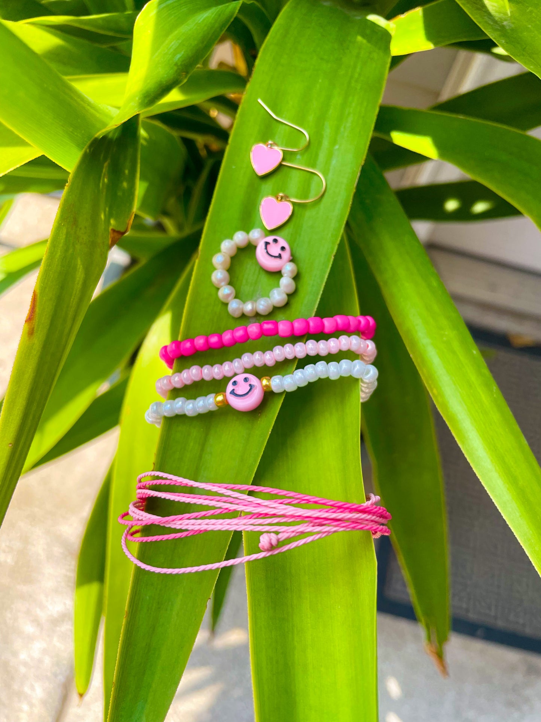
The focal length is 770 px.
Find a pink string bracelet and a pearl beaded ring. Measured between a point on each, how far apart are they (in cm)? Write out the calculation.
Pink string bracelet: at (248, 519), depth ~ 20.1 cm
Pearl beaded ring: at (267, 260), depth ~ 21.5 cm
Offset in the image plane ~ 7.0 cm
Depth offset = 21.5 - 20.1 = 1.4 cm
Straight-line distance = sqrt(offset in the image plane**2 + depth offset**2) = sqrt(7.0**2 + 1.4**2) = 7.1 cm
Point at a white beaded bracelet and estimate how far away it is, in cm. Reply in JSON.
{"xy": [255, 389], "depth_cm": 21.4}
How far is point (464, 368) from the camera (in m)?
0.217
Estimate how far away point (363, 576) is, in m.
0.203
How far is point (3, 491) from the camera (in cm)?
17.2
